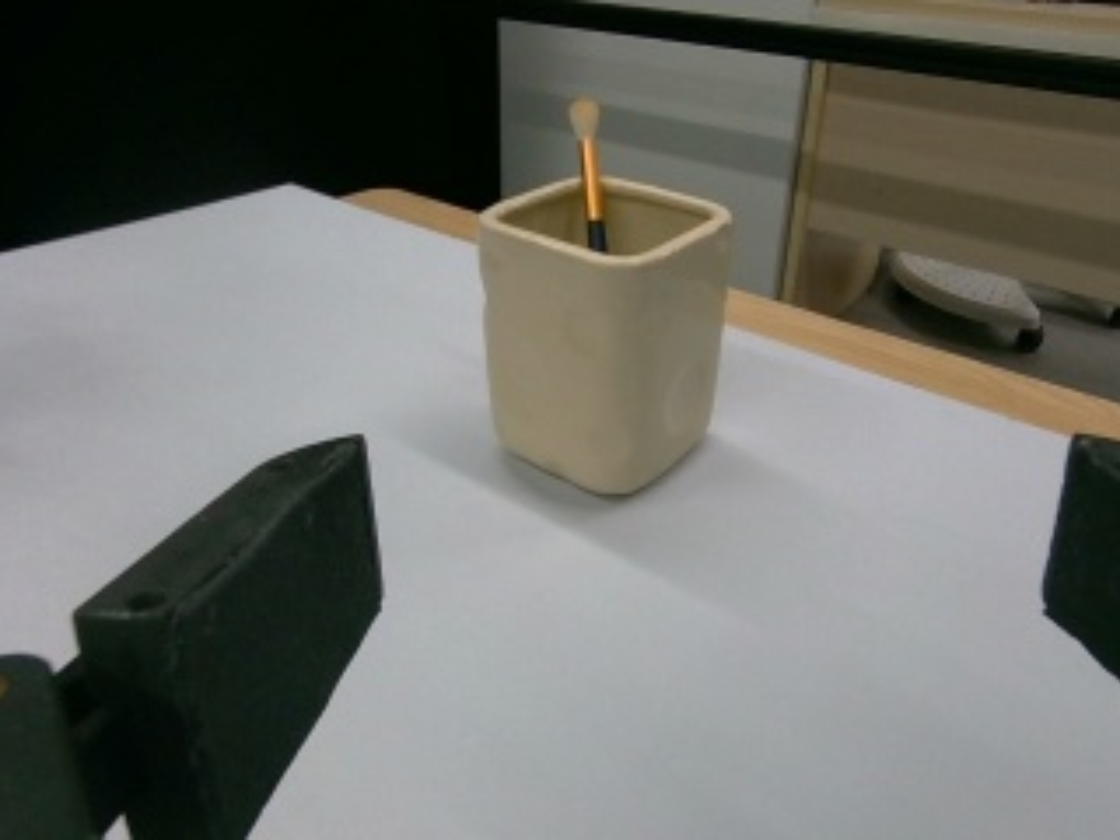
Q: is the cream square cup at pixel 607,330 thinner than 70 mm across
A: No.
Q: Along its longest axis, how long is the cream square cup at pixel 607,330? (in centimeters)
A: Around 13.4 cm.
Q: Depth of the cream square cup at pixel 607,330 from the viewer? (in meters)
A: Around 0.265 m.
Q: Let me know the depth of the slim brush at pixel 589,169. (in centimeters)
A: Around 32.4 cm.
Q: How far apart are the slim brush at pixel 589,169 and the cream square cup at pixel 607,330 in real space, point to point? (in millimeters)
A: Around 96 mm.
